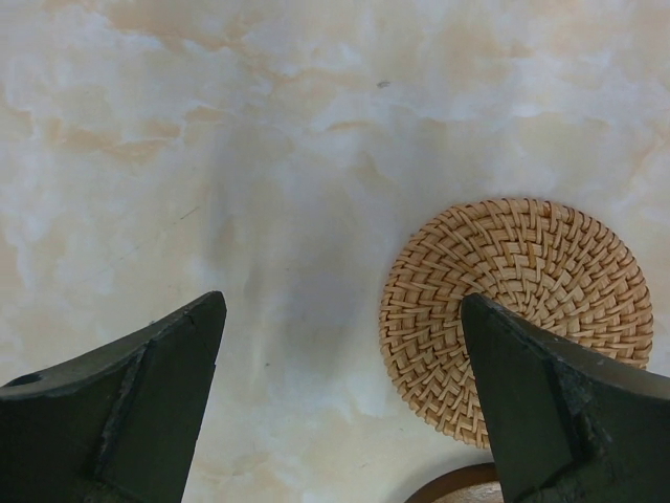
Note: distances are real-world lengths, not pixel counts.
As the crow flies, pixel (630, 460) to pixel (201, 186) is 15 cm.
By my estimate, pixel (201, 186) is 16 cm from the camera.
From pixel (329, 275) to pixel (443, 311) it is 5 cm.
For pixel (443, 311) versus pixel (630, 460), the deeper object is pixel (443, 311).
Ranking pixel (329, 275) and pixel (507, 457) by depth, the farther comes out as pixel (329, 275).
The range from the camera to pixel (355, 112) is 15 cm.
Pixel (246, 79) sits 16 cm from the camera.
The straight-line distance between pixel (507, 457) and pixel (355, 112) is 12 cm.
